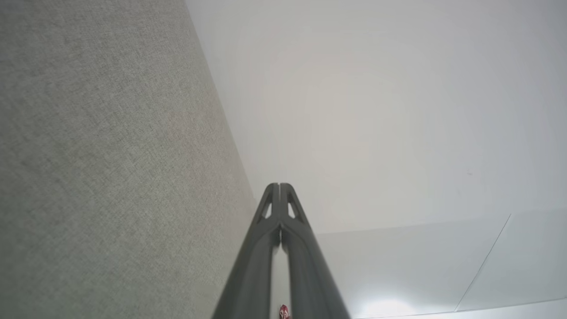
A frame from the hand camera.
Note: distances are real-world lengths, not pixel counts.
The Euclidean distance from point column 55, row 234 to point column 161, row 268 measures 94 mm.
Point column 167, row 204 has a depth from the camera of 213 mm.
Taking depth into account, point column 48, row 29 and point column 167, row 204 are 159 mm apart.
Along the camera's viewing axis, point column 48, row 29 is 133 mm out.
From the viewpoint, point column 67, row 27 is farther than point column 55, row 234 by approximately 24 mm.
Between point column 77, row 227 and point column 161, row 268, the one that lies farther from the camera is point column 161, row 268.
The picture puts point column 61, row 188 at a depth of 129 mm.
